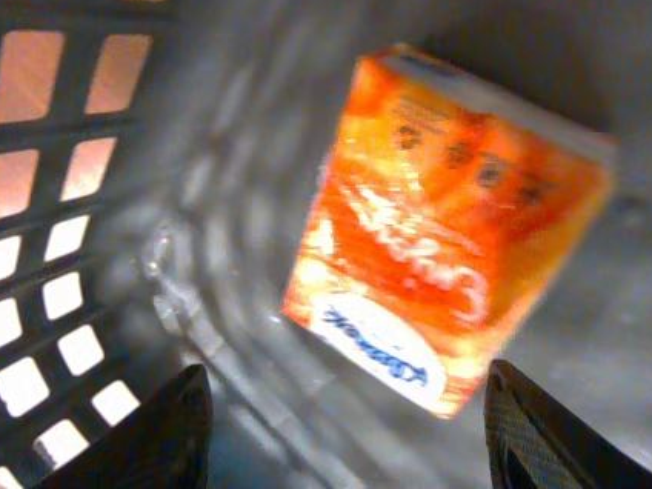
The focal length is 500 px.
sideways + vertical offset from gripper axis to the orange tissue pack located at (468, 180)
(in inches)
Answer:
right by 0.9 and up by 1.4
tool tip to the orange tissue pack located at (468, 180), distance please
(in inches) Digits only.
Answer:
1.8
